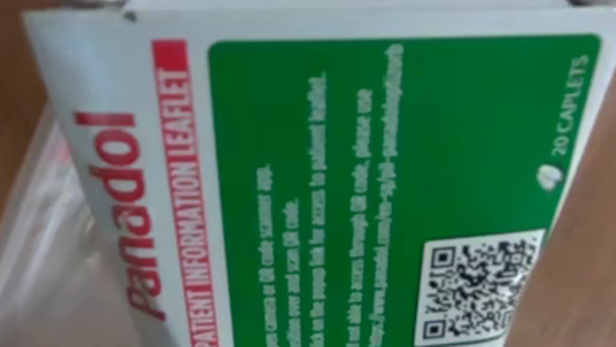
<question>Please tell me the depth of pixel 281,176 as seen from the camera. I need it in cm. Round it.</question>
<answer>5</answer>
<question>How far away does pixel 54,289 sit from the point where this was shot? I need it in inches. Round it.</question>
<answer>10</answer>
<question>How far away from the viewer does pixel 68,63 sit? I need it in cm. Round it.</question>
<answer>4</answer>
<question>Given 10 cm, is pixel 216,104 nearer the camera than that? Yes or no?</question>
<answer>yes</answer>
